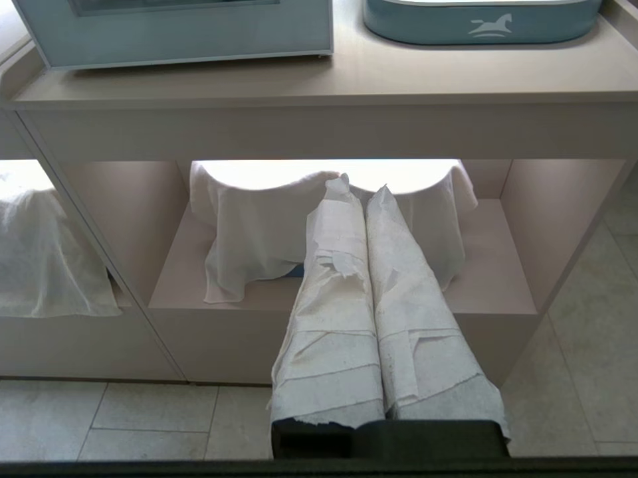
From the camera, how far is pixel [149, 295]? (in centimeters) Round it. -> ~94 cm.
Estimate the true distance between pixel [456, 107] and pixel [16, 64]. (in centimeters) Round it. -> ~57 cm.
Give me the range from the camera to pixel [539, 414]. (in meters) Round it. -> ~1.13 m.
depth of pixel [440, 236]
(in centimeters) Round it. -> ~84 cm.
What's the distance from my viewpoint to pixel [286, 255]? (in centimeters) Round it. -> ~89 cm.
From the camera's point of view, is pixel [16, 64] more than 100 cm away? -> No.
